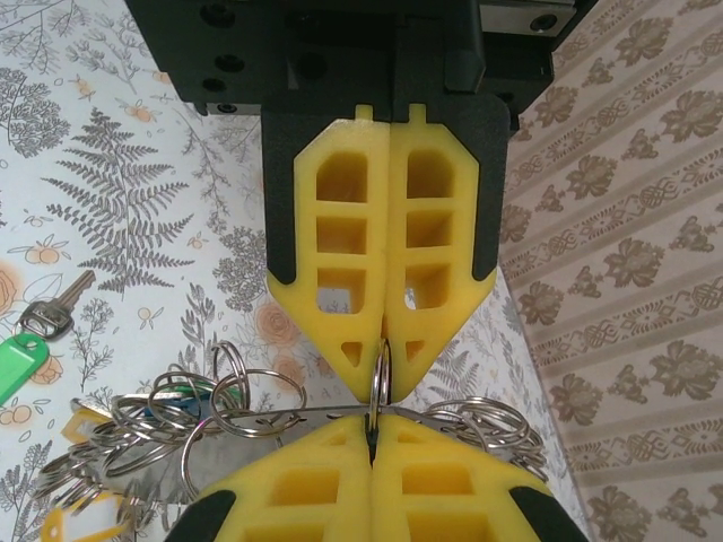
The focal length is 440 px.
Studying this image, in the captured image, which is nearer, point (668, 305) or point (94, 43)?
point (94, 43)

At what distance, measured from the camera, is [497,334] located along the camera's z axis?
0.58 m

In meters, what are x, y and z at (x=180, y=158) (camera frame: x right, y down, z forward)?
(-0.159, -0.096, 0.378)

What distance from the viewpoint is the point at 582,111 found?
657 mm

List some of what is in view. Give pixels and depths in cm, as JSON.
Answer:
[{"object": "green-headed key", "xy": [20, 364], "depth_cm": 24.2}]

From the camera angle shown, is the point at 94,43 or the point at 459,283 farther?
the point at 94,43

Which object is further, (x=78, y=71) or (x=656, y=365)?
(x=656, y=365)

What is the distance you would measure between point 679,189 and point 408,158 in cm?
59.6

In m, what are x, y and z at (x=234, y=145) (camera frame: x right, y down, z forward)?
(-0.126, -0.122, 0.426)

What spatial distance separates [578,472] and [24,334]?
2.034ft

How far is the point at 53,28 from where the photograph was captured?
0.35 meters

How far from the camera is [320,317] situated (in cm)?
9.5

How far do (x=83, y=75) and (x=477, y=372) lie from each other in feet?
1.58

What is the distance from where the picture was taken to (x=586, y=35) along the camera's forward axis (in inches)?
26.42

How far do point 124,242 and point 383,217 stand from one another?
0.28m

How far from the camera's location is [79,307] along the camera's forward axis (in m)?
0.28

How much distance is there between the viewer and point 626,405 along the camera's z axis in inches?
21.51

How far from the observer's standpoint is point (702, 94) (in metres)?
0.54
